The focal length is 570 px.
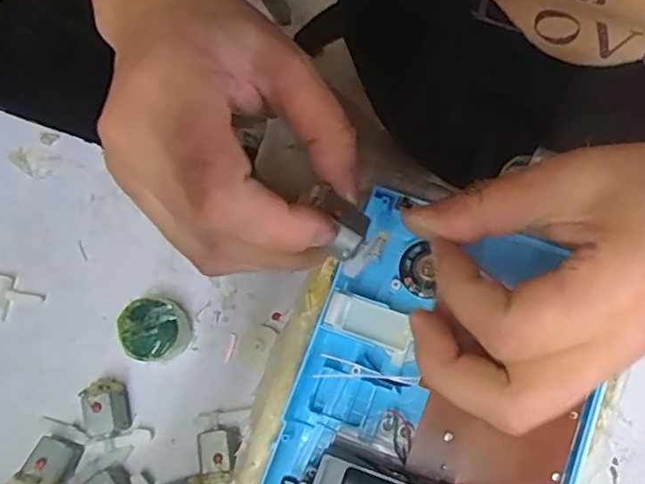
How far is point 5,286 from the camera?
0.33m

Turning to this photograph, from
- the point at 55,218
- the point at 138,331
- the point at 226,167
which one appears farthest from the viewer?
the point at 55,218

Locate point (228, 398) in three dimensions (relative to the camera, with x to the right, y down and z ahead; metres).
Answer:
(-0.049, 0.083, 0.301)

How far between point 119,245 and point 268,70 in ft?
0.55

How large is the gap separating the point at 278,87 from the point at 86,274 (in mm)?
180

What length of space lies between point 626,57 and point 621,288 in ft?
0.37

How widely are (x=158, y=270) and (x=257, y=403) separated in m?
0.10

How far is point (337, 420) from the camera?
0.26m

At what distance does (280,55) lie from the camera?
8.38 inches

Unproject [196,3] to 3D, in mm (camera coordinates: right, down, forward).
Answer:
(-42, -80, 209)

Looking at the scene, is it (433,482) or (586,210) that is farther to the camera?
(433,482)

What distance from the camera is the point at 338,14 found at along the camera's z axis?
0.39 metres

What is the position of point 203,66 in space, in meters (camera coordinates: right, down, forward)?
(-0.036, -0.053, 0.186)

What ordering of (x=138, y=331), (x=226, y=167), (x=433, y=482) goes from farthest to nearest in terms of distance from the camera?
1. (x=138, y=331)
2. (x=433, y=482)
3. (x=226, y=167)

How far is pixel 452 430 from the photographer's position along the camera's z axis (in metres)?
0.25

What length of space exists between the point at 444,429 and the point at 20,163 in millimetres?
276

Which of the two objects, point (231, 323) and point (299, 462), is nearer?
point (299, 462)

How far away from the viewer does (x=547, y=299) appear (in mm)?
161

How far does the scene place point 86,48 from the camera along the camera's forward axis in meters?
0.50

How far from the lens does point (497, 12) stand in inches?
9.21

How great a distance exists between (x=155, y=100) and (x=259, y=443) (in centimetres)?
15.5

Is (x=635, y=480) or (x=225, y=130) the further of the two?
(x=635, y=480)

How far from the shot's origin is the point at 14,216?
344 millimetres
